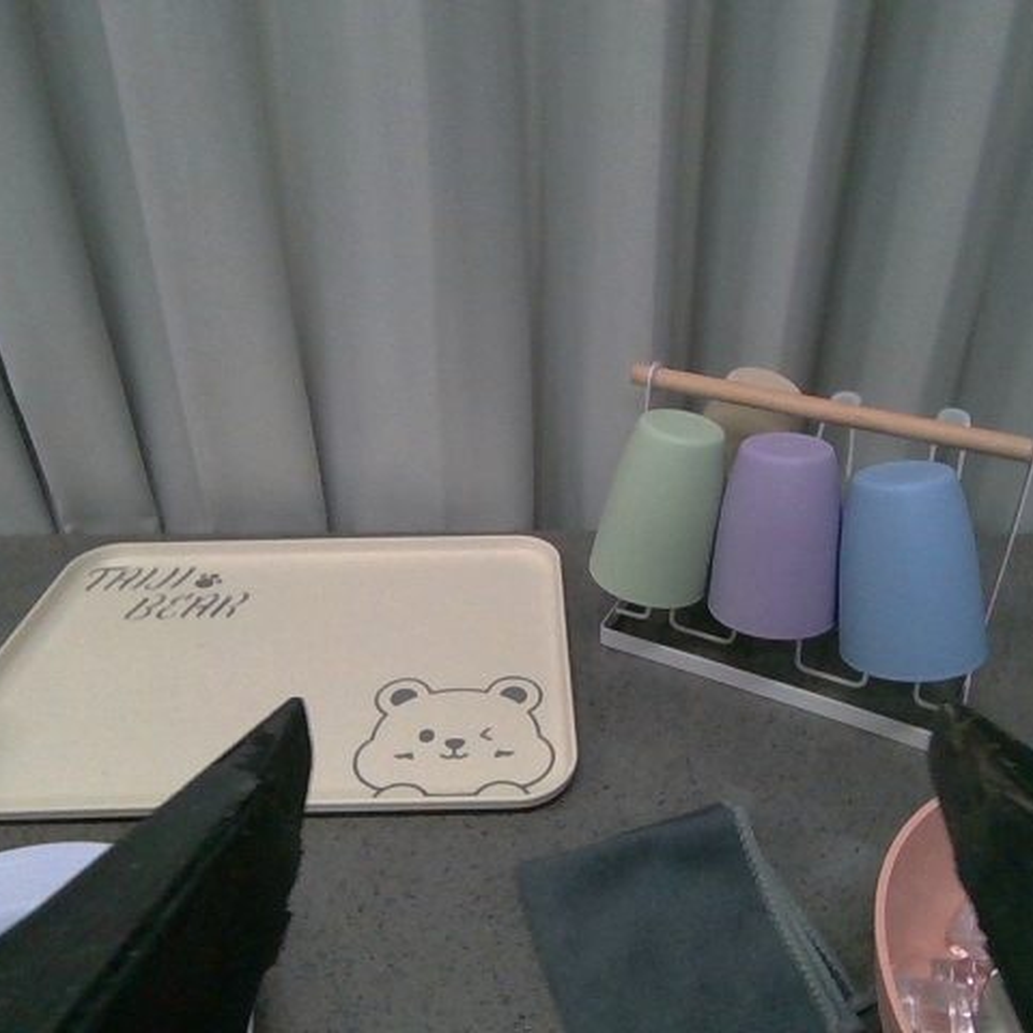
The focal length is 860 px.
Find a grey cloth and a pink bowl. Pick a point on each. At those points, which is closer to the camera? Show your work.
Grey cloth: pixel (672, 922), depth ≈ 39.5 cm
Pink bowl: pixel (920, 904), depth ≈ 34.5 cm
Comparison: 34.5 < 39.5
Closer to the camera: pink bowl
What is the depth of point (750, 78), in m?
0.588
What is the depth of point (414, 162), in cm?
56.8
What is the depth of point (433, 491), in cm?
70.7
